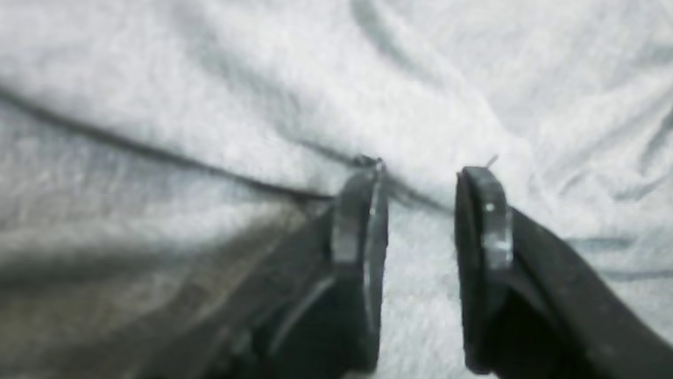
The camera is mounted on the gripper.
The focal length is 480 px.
> I need to know: is the spot at pixel x=160, y=4 nearer the camera than the spot at pixel x=592, y=337 is? Reply YES or NO.
NO
> Guess how far the spot at pixel x=162, y=259 is from the lens. I need it in millimeters. No need to be exact.
approx. 144 mm
> Checking: how far is the spot at pixel x=139, y=6 from my camera right now in millimeters? No need to be exact.
approx. 143 mm
> how far away is the spot at pixel x=34, y=91 from the camera in this shot
I need it in millimeters. No need to be exact.
approx. 134 mm
